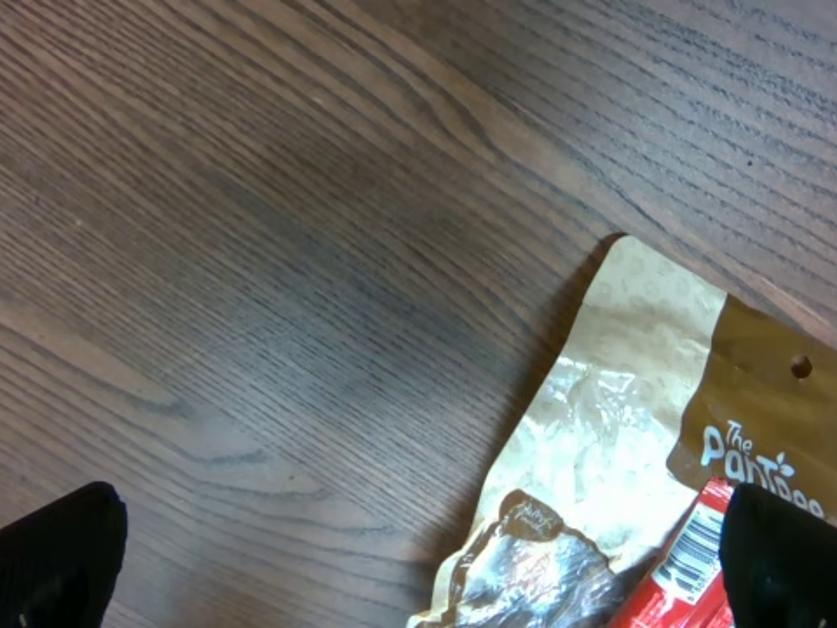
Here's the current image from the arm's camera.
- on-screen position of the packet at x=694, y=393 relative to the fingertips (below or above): above
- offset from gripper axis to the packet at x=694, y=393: 95 millimetres right and 35 millimetres down
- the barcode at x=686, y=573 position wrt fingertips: 90 millimetres right, 86 millimetres down and 59 millimetres forward
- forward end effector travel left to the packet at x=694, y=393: 89 millimetres
